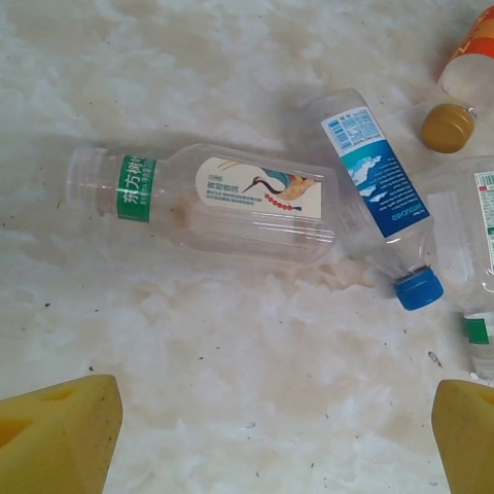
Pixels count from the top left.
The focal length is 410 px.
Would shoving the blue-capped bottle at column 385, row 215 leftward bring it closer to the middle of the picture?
yes

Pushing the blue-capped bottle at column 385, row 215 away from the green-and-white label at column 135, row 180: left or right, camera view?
right

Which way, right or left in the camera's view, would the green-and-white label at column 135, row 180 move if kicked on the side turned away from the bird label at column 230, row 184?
right

